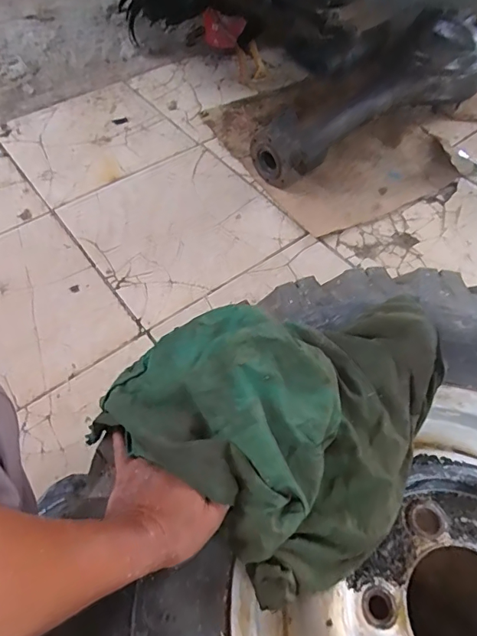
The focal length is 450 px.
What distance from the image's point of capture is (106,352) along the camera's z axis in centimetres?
77.5

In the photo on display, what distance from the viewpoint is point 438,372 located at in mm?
531

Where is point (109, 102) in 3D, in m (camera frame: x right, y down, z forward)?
(-0.359, -0.601, 1.201)

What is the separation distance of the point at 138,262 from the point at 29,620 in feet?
2.260

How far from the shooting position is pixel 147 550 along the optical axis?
0.366 m

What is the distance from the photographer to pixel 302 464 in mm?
438

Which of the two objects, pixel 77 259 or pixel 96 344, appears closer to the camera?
pixel 96 344

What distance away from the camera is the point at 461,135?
1.118 metres

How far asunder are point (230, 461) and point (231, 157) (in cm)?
82.8

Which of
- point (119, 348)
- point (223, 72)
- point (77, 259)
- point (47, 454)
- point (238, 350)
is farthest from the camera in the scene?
point (223, 72)

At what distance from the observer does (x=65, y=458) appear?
677mm

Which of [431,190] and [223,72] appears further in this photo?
[223,72]

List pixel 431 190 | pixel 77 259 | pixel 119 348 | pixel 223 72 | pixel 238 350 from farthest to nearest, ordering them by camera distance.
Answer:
pixel 223 72 → pixel 431 190 → pixel 77 259 → pixel 119 348 → pixel 238 350

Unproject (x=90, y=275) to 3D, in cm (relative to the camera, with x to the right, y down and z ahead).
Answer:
(-28.9, -8.5, 86.7)

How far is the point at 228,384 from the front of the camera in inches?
17.31

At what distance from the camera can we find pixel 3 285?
84.5 centimetres

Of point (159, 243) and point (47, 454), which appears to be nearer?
point (47, 454)

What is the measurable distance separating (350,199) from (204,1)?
22.89 inches

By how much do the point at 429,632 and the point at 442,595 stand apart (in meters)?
0.045

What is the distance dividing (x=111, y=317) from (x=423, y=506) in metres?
0.569

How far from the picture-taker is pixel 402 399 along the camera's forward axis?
520mm

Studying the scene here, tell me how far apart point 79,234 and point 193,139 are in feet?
1.322

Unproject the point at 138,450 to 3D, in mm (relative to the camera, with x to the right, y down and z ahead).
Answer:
(-95, 123, 431)
